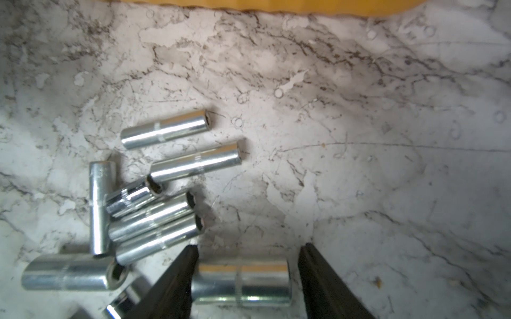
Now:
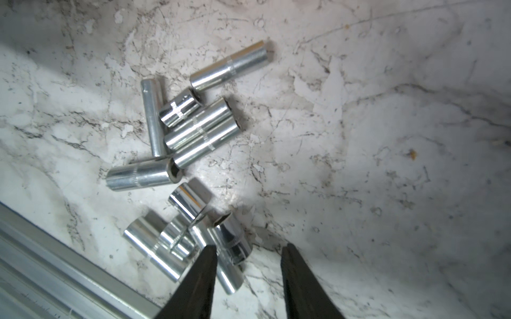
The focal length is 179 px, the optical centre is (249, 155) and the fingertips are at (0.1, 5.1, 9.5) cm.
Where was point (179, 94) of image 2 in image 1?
[137, 180]
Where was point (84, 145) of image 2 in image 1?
[5, 216]
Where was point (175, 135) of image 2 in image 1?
[122, 226]
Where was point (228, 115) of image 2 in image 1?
[188, 213]
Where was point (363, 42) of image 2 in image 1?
[338, 162]
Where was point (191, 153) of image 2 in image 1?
[139, 250]
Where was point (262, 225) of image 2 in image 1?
out of view
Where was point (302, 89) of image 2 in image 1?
[274, 197]
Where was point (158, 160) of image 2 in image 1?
[97, 258]
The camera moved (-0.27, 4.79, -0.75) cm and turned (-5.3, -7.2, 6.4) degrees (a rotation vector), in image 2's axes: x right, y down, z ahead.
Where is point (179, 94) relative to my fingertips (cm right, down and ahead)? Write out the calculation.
Same point in image 1: (137, 180)
Lens distortion: small
With the camera's turn undone = (137, 180) rotated by (5.3, 7.2, -6.4) degrees = (169, 172)
Parallax in y = 172 - 94 = 78 px
Pixels from centre = 172 - 155 = 17 px
Depth = (focal length * move down - pixels from centre * move ahead) / parallax = (179 * 4.79 - 17 * (-0.75)) / 78 = (857.41 - (-12.75)) / 78 = 870.16 / 78 = 11.2 cm
Right of the camera: about -4.4 cm
Down from the camera: about -3.6 cm
From the fingertips = (right, down, depth) - fingertips = (-4.4, -3.6, 11.2) - (0.1, 5.1, 9.5) = (-4.5, -8.7, 1.7) cm
If I closed now, would that point be between the fingertips? no
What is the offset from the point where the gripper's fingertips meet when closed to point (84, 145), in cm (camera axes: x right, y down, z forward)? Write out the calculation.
Same point in image 1: (5, 216)
Lens distortion: small
With the camera's turn undone = (5, 216) rotated by (5.3, 7.2, -6.4) degrees = (71, 212)
Parallax in y = 212 - 145 = 67 px
Pixels from centre = 212 - 155 = 57 px
Depth = (focal length * move down - pixels from centre * move ahead) / parallax = (179 * 4.79 - 57 * (-0.75)) / 67 = (857.41 - (-42.75)) / 67 = 900.16 / 67 = 13.4 cm
Right of the camera = (x - centre x) * depth / focal length = (84 - 249) * 13.4 / 179 = -12.4 cm
Down from the camera = (y - centre y) * depth / focal length = (145 - 155) * 13.4 / 179 = -0.7 cm
From the fingertips = (right, down, depth) - fingertips = (-12.4, -0.7, 13.4) - (0.1, 5.1, 9.5) = (-12.5, -5.8, 3.9) cm
If I closed now, would that point be between the fingertips? no
